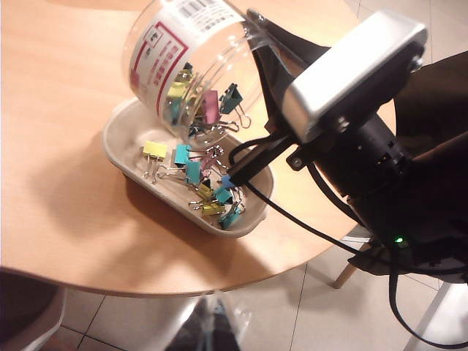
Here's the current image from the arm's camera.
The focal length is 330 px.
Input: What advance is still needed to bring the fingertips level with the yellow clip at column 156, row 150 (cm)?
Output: 28.2 centimeters
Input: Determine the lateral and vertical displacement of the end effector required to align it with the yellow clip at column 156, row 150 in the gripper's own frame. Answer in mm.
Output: left by 89 millimeters, then down by 79 millimeters
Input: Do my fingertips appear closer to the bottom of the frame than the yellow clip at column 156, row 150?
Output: yes
